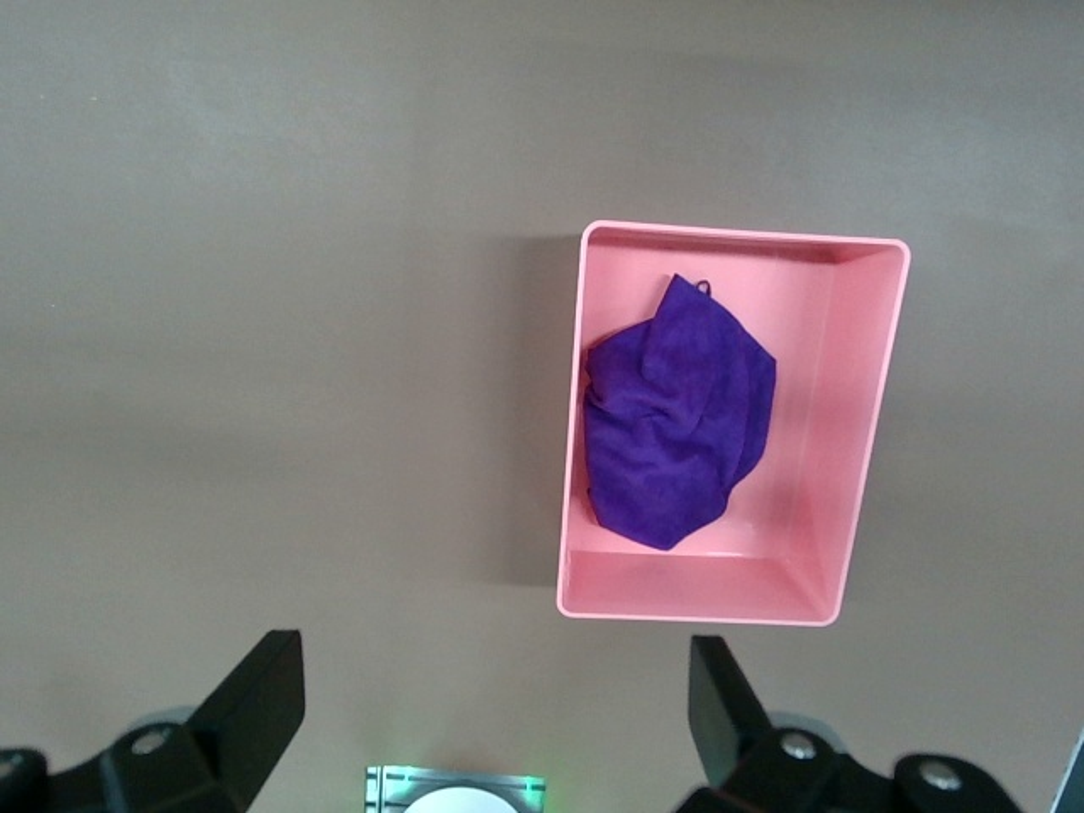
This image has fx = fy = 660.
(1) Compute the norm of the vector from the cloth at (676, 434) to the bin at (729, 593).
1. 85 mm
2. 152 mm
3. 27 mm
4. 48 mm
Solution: 2
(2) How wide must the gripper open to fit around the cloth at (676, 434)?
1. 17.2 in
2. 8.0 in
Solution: 2
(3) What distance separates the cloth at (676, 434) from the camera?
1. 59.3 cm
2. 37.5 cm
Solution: 1
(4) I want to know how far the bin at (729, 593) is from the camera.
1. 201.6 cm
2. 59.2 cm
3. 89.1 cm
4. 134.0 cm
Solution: 2
